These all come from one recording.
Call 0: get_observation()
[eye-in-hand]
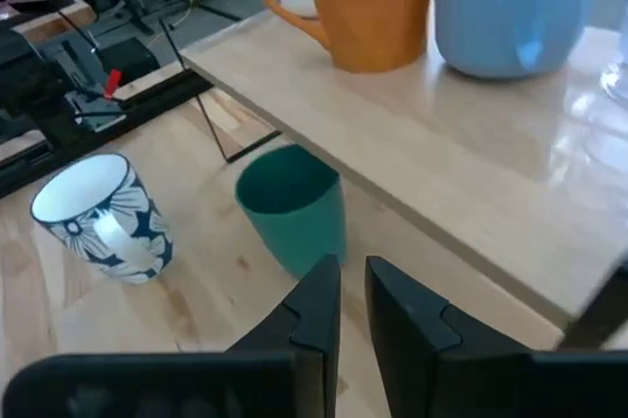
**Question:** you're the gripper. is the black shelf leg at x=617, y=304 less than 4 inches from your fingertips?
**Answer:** yes

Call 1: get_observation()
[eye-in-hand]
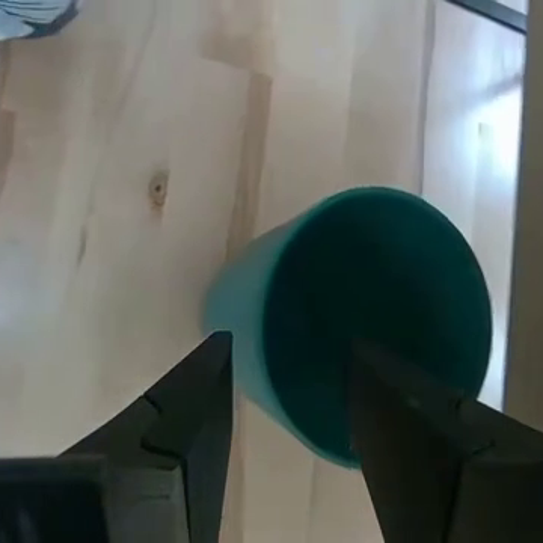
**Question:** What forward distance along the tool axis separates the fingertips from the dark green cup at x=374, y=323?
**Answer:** Roughly 2.9 inches ahead of the tips.

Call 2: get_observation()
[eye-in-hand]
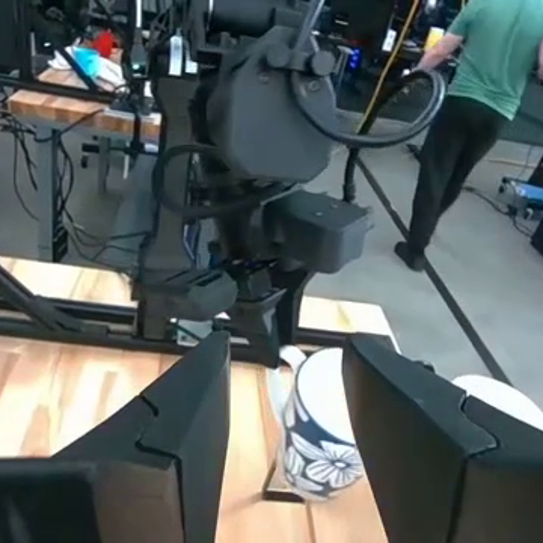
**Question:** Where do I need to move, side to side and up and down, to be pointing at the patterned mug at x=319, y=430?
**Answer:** Approximately 1.3 inches right and 6.4 inches down.

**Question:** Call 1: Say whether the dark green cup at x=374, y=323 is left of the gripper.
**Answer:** no

